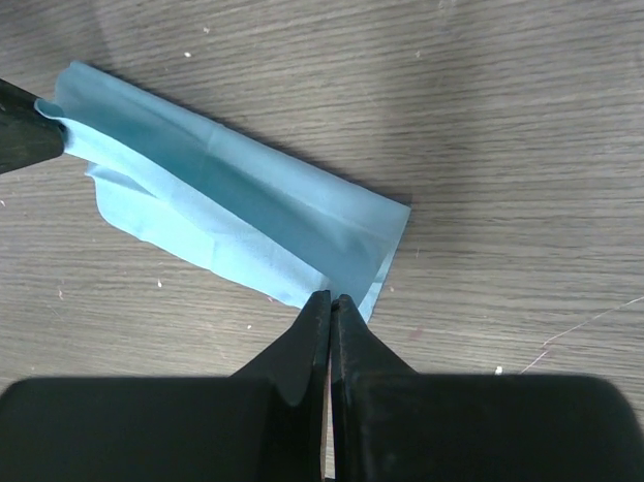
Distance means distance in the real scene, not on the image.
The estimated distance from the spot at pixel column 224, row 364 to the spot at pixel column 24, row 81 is 156 mm.
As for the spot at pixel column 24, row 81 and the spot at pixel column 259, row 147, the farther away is the spot at pixel column 24, row 81.
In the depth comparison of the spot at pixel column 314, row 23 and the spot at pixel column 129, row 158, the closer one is the spot at pixel column 314, row 23.
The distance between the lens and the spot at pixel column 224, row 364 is 234 mm.
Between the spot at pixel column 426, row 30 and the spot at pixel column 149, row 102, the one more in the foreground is the spot at pixel column 426, row 30.
